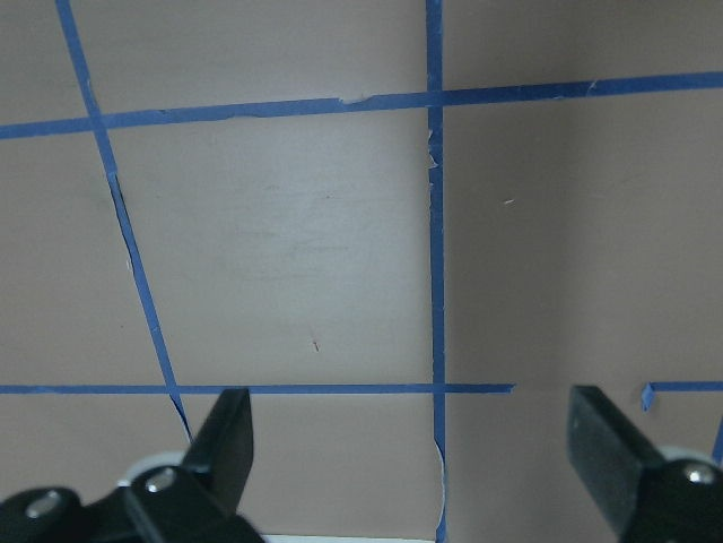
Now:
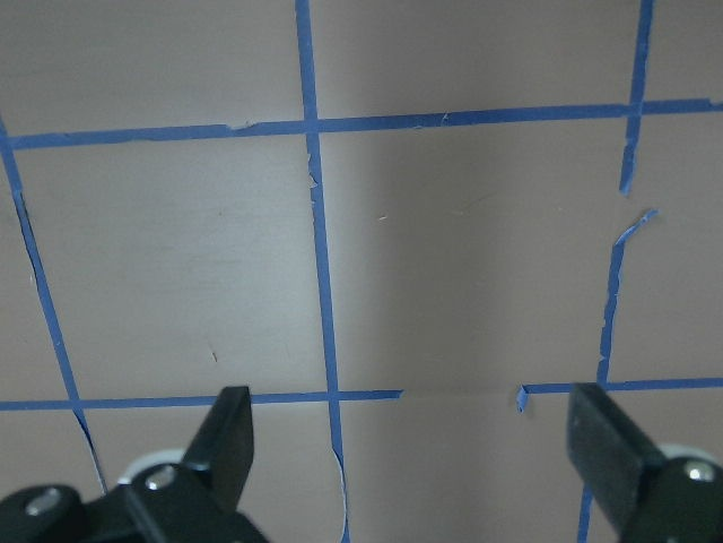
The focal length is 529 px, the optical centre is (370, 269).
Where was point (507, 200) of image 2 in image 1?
[656, 182]
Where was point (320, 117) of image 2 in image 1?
[445, 88]
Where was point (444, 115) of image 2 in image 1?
[591, 84]
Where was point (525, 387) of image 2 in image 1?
[652, 384]
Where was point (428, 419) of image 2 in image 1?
[541, 414]
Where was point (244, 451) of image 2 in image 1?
on the gripper
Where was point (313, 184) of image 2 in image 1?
[432, 165]
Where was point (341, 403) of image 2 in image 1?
[447, 395]
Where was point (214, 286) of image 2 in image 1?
[318, 274]
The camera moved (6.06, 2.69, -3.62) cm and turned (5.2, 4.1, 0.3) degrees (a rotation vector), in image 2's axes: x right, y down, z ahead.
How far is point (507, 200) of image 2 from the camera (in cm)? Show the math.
Match in image 1: (656, 182)
Lens distortion: small
Without the rotation = (656, 182) rotated by (-5.2, -4.1, -0.3) degrees = (606, 232)
Disparity in x = 606 - 507 = 99 px
Pixels from centre = 606 - 370 = 236 px
Depth = (focal length * move right - pixels from centre * move ahead) / disparity = (529 * 6.06 - 236 * (-3.62)) / 99 = (3205.74 - (-854.32)) / 99 = 4060.06 / 99 = 41.0 cm
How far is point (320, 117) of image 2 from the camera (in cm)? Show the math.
Match in image 1: (445, 88)
Lens distortion: small
Without the rotation = (445, 88) rotated by (-5.2, -4.1, -0.3) degrees = (404, 141)
Disparity in x = 404 - 320 = 84 px
Pixels from centre = 404 - 370 = 34 px
Depth = (focal length * move right - pixels from centre * move ahead) / disparity = (529 * 6.06 - 34 * (-3.62)) / 84 = (3205.74 - (-123.08)) / 84 = 3328.82 / 84 = 39.6 cm
